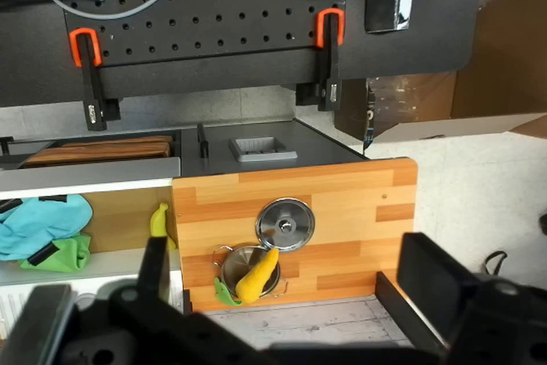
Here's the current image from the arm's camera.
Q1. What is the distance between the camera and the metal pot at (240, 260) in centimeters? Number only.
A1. 69.5

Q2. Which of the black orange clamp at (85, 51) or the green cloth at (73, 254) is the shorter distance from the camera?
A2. black orange clamp

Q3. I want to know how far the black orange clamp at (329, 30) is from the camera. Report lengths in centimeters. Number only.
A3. 49.5

